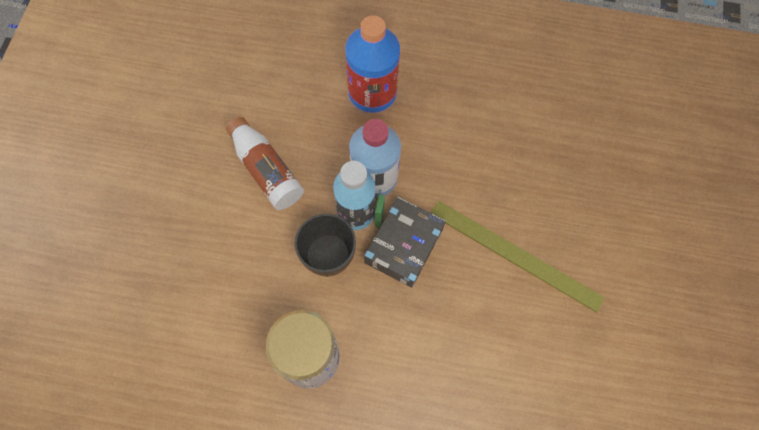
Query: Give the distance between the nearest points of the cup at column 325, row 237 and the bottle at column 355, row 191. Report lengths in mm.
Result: 7
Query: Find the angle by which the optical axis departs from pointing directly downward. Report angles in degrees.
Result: 20
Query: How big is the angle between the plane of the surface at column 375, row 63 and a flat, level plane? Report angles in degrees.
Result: 53
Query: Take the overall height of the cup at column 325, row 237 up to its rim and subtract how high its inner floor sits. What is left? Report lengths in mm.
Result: 52
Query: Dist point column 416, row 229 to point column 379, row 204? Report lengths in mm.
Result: 57
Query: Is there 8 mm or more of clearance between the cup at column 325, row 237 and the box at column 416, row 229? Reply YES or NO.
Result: YES
